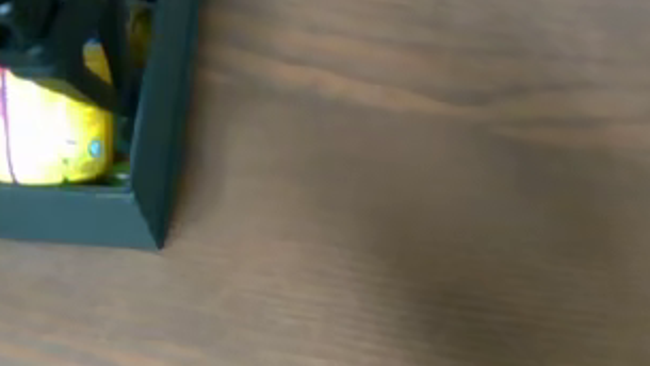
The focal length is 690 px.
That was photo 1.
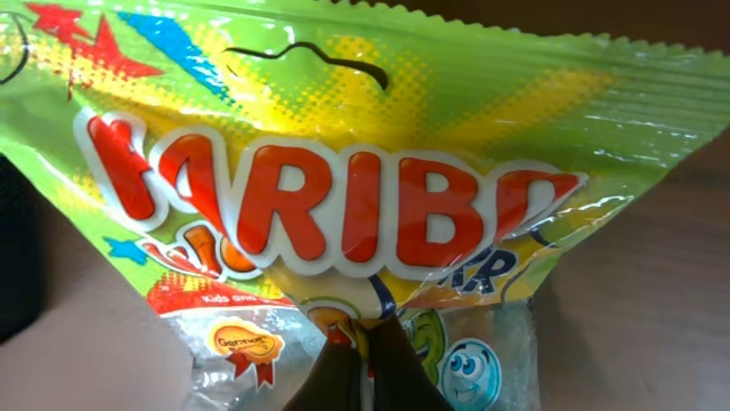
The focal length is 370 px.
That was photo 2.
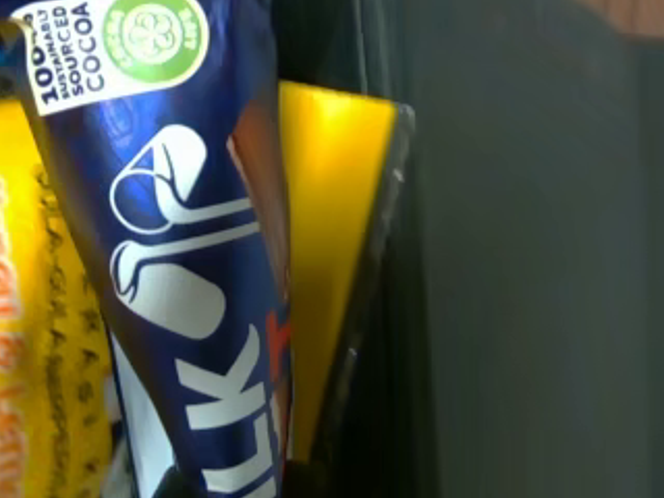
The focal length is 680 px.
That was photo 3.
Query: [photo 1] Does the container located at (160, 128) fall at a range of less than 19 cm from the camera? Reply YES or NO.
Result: NO
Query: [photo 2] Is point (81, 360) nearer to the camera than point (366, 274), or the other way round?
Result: point (366, 274)
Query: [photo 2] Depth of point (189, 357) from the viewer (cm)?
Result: 15.7 cm
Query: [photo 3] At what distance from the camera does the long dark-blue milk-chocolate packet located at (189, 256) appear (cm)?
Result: 6.3 cm
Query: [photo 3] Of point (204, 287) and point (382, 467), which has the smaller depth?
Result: point (204, 287)
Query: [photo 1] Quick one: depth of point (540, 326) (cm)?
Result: 35.8 cm
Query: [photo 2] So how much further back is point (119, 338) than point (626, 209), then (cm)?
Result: 4.1 cm
